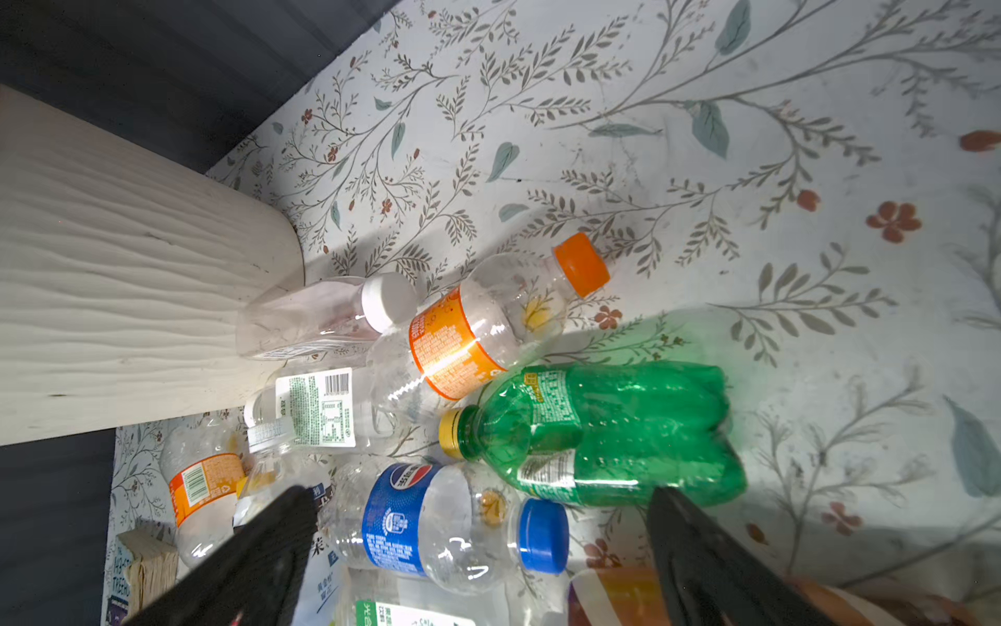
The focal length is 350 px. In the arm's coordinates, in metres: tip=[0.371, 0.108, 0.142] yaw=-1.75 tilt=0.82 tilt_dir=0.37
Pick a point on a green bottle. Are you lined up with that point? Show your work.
Green bottle: at (613, 427)
Where the gripper would land if lowered vertically: (578, 452)
Offset right in the picture ~ 0.016 m
Offset up in the picture ~ 0.012 m
Picture right, in the arm's axes = (cos(yaw), sin(yaw)) = (cos(-1.75), sin(-1.75)) = (-0.178, -0.984)
Picture up, in the arm's axes = (-sin(yaw), cos(yaw)) = (0.984, -0.178)
Move = offset right * picture right + offset up * picture up = 0.016 * (-0.178, -0.984) + 0.012 * (0.984, -0.178) = (0.009, -0.018) m
New position = tip + move = (0.371, 0.108) + (0.009, -0.018) = (0.380, 0.090) m
Distance to move = sqrt(0.009**2 + (-0.018)**2) = 0.02012 m
Lined up (within 0.02 m)? 0.02012 >= 0.02, so no
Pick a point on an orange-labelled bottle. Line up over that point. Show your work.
Orange-labelled bottle: at (466, 340)
Where the gripper would land if lowered vertically: (578, 452)
Offset right in the picture ~ -0.056 m
Offset up in the picture ~ 0.054 m
Picture right, in the arm's axes = (cos(yaw), sin(yaw)) = (cos(-1.75), sin(-1.75)) = (-0.178, -0.984)
Picture up, in the arm's axes = (-sin(yaw), cos(yaw)) = (0.984, -0.178)
Move = offset right * picture right + offset up * picture up = -0.056 * (-0.178, -0.984) + 0.054 * (0.984, -0.178) = (0.063, 0.045) m
New position = tip + move = (0.371, 0.108) + (0.063, 0.045) = (0.434, 0.153) m
Distance to move = sqrt(0.063**2 + 0.045**2) = 0.077 m
Lined up before moving (within 0.02 m)? 0.077 >= 0.02, so no
